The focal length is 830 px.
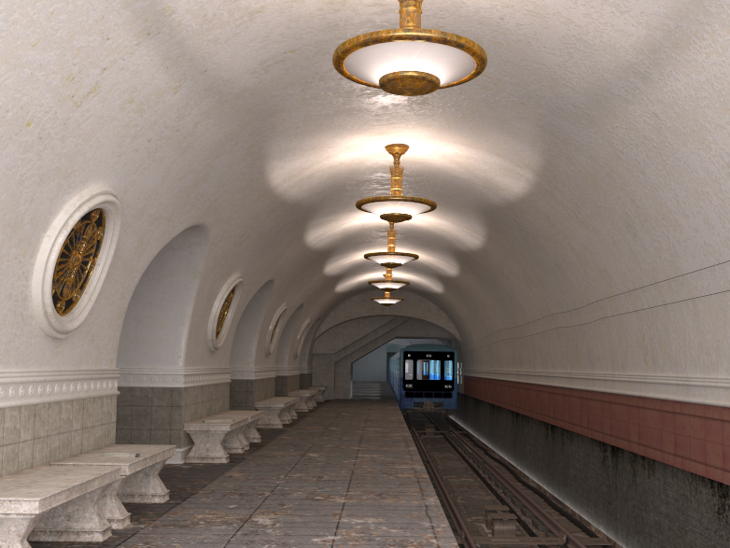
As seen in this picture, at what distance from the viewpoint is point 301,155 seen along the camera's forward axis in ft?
32.2

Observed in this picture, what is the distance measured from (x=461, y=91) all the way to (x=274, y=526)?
14.5 feet

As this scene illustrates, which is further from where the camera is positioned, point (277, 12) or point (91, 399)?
point (91, 399)

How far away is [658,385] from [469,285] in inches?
446

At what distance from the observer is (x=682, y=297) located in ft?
25.9

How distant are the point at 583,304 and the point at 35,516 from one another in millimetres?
8456

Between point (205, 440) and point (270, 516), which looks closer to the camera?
point (270, 516)

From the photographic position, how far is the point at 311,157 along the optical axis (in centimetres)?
1005

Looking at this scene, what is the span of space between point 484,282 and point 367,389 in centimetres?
2635

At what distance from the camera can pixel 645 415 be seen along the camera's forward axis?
367 inches

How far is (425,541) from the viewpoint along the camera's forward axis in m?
6.01

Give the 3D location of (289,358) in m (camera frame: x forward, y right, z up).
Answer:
(23.05, -2.09, -2.34)

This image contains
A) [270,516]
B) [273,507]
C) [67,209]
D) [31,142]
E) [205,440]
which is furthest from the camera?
[205,440]

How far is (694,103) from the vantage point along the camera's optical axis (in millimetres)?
5871

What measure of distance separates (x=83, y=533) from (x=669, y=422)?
5813mm

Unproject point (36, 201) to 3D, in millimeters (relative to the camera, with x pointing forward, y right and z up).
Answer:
(5617, -2186, 483)

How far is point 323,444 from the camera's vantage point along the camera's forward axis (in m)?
13.3

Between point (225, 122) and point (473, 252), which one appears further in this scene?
point (473, 252)

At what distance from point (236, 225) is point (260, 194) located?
1.88 ft

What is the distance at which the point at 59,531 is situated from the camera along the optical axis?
5962mm

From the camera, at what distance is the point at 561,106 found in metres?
7.50

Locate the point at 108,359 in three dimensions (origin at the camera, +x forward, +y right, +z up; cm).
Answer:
(782, -240, -81)

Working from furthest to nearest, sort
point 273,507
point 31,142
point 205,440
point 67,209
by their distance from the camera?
point 205,440, point 273,507, point 67,209, point 31,142
